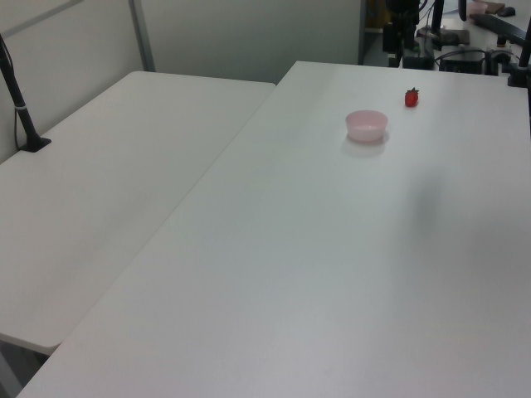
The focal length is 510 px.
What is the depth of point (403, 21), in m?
1.035
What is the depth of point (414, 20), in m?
1.072
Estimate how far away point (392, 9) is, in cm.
101.6
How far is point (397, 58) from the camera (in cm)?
106.2
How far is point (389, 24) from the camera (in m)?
1.008
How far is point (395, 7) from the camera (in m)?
1.008
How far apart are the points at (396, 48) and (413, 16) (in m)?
0.087
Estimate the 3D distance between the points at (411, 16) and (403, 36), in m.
0.049
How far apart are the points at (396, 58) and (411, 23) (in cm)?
8.6
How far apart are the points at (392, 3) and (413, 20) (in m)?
0.085
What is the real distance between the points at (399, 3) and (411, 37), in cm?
13.3
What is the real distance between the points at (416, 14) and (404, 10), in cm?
10.3
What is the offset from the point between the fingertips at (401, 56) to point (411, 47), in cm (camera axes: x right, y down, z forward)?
2.6, -2.7, 2.2
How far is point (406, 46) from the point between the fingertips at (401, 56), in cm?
4.3
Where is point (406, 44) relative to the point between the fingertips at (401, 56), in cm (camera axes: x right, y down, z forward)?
1.6, -3.4, 2.3
